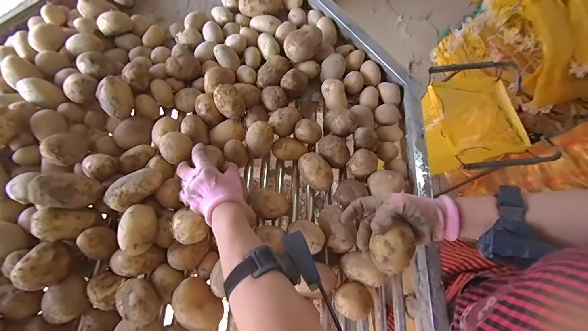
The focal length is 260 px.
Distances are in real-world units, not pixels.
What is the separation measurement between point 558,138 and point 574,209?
1012mm

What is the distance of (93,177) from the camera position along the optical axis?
434mm

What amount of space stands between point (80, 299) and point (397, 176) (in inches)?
21.80

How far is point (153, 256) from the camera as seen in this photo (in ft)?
1.378

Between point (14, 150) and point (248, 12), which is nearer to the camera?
point (14, 150)

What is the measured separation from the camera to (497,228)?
0.306 meters

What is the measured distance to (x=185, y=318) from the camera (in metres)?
0.385

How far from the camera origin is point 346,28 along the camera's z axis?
1.859 feet

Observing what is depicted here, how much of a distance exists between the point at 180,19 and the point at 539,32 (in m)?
1.347

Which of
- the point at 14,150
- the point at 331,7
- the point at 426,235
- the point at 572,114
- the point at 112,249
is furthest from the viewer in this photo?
the point at 572,114

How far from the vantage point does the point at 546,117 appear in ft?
4.104

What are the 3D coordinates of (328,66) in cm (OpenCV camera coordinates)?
(7.0, -20.3, 53.5)

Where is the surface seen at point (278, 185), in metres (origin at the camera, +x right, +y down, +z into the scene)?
(-0.031, 0.039, 0.509)

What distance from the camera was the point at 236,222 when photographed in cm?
35.0

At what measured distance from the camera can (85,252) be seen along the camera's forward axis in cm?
40.5

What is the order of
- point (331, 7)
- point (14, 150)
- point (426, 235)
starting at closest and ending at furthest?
point (426, 235) < point (14, 150) < point (331, 7)

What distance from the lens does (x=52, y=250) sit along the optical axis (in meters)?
0.396

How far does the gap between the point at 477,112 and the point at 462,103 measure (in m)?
0.074

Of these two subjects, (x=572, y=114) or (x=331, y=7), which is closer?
(x=331, y=7)

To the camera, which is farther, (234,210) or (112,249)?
(112,249)

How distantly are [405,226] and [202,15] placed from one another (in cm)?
61.5

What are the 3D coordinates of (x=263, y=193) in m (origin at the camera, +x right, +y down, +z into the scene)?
(-0.053, 0.050, 0.456)

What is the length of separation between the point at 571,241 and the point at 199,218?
0.472 metres
